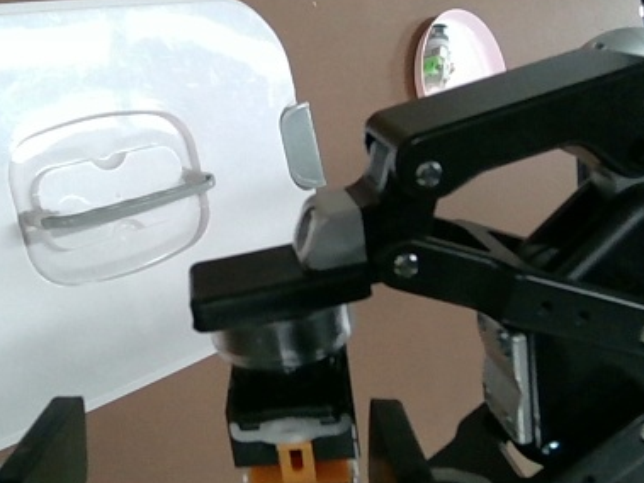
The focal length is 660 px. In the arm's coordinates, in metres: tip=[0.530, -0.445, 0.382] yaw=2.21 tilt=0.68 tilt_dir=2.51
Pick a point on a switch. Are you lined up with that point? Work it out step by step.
Switch: at (296, 456)
Where the gripper would land if lowered vertically: (225, 448)
Gap right in the picture ≈ 0.009 m
Gap up in the picture ≈ 0.000 m
Picture right, in the arm's axes = (cos(yaw), sin(yaw)) = (cos(2.21), sin(2.21)) = (-0.597, 0.803)
Picture up, in the arm's axes = (-sin(yaw), cos(yaw)) = (-0.803, -0.597)
Move = gap right × picture right + gap up × picture up = 0.009 × (-0.597, 0.803) + 0.000 × (-0.803, -0.597) = (-0.005, 0.007) m
Target = tip + move = (0.530, -0.445) + (-0.005, 0.007) = (0.525, -0.438) m
Distance to move = √((-0.005)² + 0.007²) = 0.009 m
Lined up (within 0.02 m)? 0.009 < 0.02, so yes
